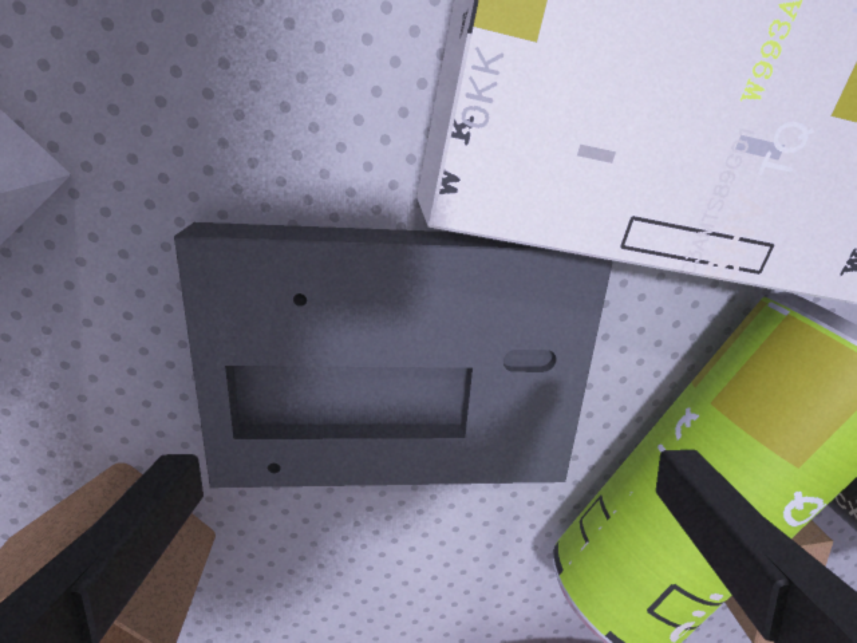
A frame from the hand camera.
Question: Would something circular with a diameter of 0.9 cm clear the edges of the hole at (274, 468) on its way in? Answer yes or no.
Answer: no

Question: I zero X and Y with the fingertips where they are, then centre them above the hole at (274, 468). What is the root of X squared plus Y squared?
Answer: 6.7 cm

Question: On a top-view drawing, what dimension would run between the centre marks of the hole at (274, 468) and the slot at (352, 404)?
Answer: 3.7 cm

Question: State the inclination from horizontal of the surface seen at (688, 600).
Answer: 8°

